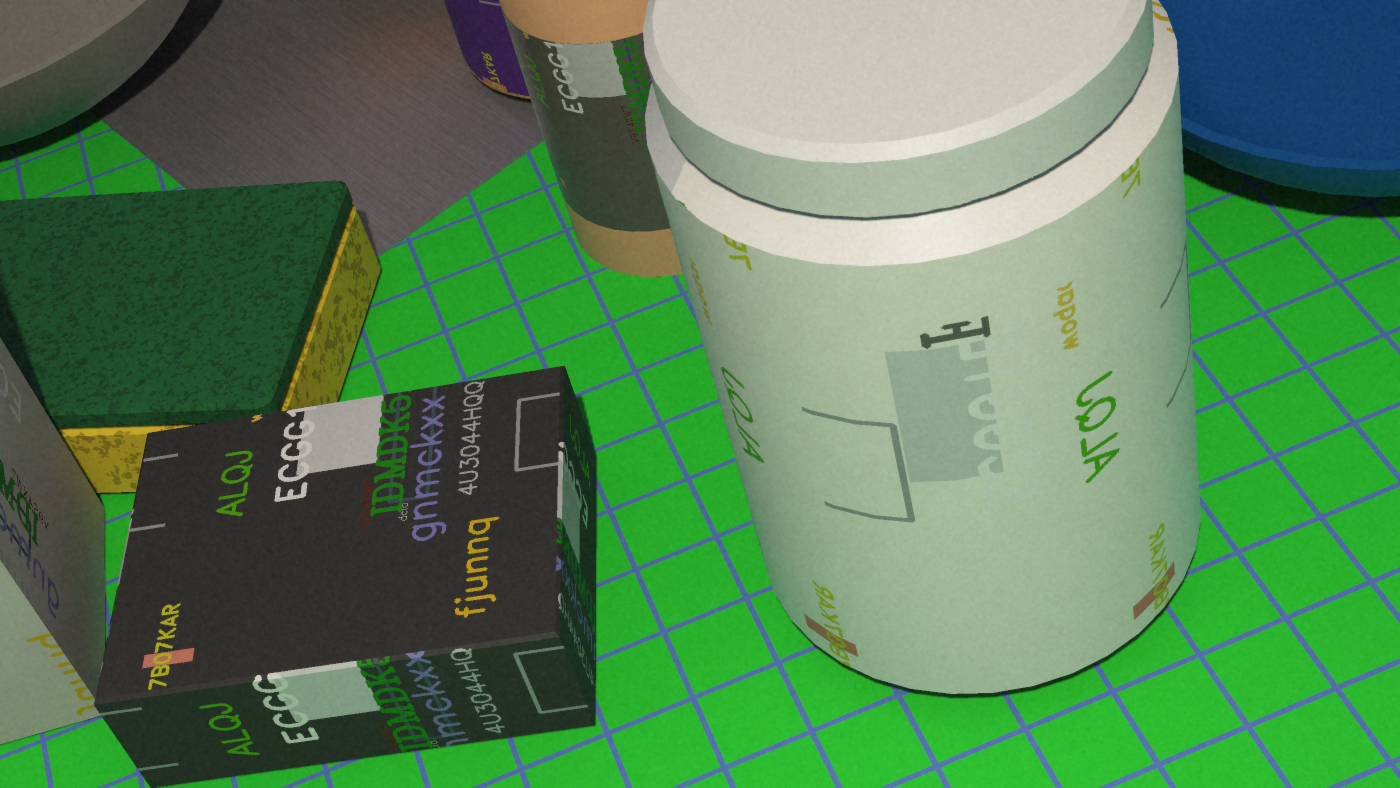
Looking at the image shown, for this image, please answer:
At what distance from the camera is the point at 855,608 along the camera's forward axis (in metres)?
0.409

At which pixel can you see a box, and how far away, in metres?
(357, 581), 0.434 metres

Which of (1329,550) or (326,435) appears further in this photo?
(326,435)

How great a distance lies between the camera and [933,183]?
0.329m

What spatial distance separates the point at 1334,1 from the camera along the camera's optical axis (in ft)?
1.762

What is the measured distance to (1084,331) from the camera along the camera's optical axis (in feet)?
1.166

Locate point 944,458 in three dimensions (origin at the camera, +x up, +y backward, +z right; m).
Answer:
(-0.011, -0.368, 0.041)

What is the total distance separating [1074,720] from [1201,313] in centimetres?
11.0

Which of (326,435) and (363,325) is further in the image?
(363,325)

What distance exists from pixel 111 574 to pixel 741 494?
5.67 inches

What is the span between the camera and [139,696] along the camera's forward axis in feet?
1.395

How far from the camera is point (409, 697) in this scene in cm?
42.8

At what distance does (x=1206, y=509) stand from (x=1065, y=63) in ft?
0.473

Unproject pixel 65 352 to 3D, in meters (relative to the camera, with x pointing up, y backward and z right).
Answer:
(0.010, -0.501, -0.145)

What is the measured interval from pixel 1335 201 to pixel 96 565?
0.290 m

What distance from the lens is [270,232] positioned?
0.516 metres

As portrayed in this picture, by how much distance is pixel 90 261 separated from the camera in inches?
20.55
